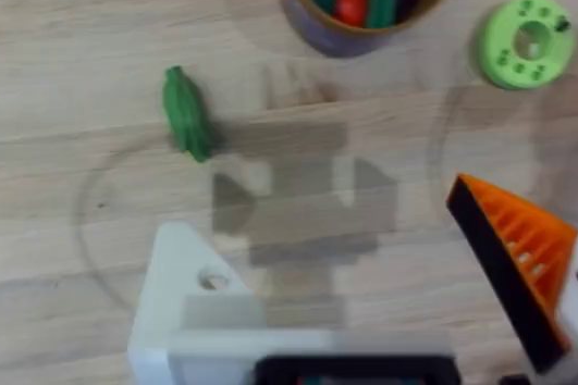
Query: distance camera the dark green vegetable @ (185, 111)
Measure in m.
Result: Approx. 0.386 m
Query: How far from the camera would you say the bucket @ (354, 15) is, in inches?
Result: Approx. 14.0 in
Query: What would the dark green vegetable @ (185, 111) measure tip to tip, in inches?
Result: Approx. 3.8 in
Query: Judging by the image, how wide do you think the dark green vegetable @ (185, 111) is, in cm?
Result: Approx. 3.9 cm
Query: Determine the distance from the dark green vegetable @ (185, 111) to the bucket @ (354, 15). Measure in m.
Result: Approx. 0.179 m
